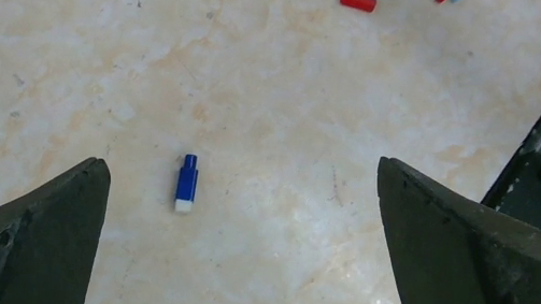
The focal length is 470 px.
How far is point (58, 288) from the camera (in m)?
0.110
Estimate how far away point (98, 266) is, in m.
0.300
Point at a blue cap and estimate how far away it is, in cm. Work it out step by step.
Position in the image: (185, 183)
Endpoints: (181, 211), (192, 153)
Size in the image = √((192 - 181)² + (211 - 153)²) = 59 px
Real size ≈ 4.1 cm
Distance from the camera = focal length × real size / size in the image = 470 × 4.1 / 59 = 32.7 cm
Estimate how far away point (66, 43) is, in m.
0.347
